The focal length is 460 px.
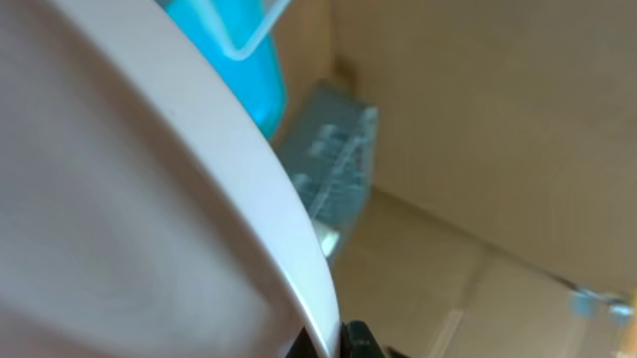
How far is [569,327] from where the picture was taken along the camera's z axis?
1297 mm

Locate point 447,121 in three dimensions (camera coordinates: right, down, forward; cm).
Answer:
(22.4, -10.0, 78.9)

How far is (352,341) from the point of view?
8.0cm

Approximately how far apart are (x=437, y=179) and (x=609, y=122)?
477mm

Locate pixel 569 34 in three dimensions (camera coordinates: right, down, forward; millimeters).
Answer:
(277, -159, 493)

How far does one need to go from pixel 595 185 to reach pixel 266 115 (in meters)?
0.530

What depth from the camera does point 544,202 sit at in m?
0.856

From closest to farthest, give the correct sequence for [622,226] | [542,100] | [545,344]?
[542,100] < [622,226] < [545,344]

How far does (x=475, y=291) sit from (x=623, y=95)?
923mm

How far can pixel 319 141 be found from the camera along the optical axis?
73.7cm

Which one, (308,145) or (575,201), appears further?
(575,201)

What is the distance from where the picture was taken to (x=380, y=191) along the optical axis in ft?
4.367

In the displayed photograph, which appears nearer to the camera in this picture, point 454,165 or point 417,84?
point 417,84

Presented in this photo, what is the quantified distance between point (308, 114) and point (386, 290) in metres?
0.773

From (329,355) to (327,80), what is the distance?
0.761 meters

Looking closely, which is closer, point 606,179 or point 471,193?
point 606,179

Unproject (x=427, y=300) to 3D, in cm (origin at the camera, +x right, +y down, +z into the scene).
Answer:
(32.2, 35.5, 134.3)

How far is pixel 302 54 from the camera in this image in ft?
2.161

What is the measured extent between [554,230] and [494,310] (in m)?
0.467

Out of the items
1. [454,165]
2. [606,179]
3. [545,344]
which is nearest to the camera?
[606,179]

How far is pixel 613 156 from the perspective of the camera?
63.2cm

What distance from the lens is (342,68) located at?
0.825 metres

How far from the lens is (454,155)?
0.890m
